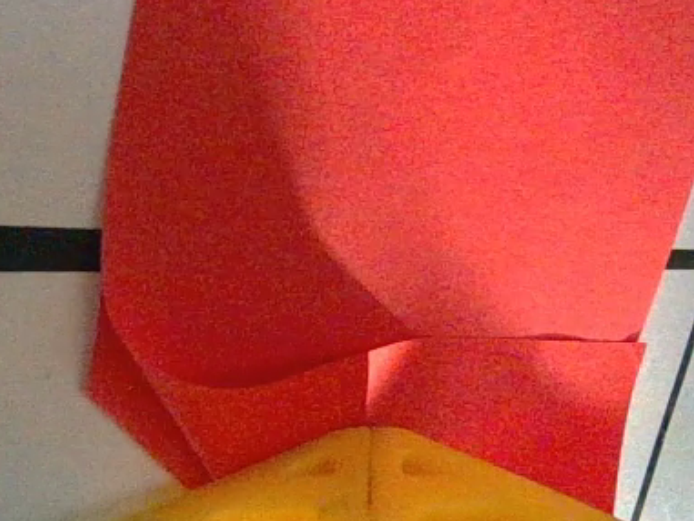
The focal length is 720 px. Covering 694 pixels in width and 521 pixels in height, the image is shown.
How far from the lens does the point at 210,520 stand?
7.1 cm

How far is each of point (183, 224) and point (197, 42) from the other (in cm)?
1.7

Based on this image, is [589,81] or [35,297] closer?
[35,297]

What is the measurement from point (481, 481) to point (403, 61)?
45 millimetres

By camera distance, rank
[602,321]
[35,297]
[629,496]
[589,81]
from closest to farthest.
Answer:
[35,297]
[589,81]
[602,321]
[629,496]

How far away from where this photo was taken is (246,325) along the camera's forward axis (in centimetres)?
7.7

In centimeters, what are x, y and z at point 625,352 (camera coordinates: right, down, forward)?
(4.8, 1.6, 12.6)

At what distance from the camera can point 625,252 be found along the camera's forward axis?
118mm

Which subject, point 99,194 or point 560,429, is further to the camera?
point 560,429

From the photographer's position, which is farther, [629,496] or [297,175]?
[629,496]

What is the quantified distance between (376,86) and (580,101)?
0.120 ft

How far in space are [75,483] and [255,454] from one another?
0.065ft

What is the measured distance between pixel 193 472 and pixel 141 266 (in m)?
0.03

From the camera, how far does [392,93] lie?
7.8 centimetres

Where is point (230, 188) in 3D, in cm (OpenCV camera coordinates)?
(-1.1, -0.7, 7.0)

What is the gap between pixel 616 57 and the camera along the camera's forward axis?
9.9 cm

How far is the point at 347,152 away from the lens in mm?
77

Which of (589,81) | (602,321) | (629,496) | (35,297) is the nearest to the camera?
(35,297)

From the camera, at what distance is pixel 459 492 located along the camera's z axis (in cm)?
7.5

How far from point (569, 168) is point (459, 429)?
0.04m

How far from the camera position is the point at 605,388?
0.12 meters

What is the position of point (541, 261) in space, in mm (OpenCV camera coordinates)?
(28, 0, 105)

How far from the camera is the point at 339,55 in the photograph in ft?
0.24
